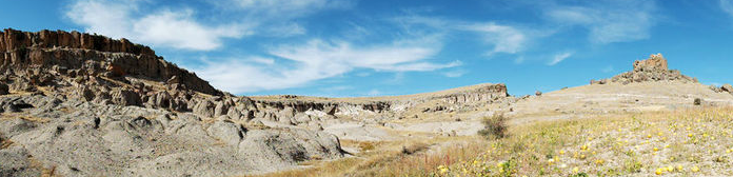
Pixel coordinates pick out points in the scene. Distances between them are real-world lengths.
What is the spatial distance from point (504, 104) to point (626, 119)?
56642mm

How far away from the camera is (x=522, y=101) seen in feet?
229

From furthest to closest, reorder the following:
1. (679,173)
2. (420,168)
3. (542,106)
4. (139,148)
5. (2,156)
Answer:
1. (542,106)
2. (139,148)
3. (2,156)
4. (420,168)
5. (679,173)

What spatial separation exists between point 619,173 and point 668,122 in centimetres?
600

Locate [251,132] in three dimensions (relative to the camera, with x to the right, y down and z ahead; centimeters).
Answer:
(-841, 316, 3183)

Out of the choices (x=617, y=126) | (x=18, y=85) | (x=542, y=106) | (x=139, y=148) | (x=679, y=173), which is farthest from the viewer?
(x=542, y=106)

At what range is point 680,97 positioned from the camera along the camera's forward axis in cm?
5801

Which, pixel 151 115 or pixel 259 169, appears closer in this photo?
pixel 259 169

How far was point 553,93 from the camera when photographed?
75692 mm

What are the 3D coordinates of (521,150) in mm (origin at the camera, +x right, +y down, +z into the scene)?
(3922, 1547, 11114)

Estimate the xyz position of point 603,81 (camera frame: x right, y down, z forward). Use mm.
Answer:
(43059, -1311, 79455)

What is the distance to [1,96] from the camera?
4225 centimetres

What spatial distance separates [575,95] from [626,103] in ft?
41.4

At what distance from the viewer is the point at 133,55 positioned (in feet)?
252

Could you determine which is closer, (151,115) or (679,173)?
(679,173)

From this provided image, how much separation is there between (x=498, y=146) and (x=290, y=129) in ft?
91.0

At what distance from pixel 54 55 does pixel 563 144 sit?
76.8 meters

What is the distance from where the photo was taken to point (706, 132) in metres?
9.75

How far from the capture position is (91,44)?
78.0 m

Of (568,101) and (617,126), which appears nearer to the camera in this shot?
(617,126)

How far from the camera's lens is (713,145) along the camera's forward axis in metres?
8.55

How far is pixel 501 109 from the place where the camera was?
65.1m

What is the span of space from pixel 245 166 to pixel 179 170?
3686 mm
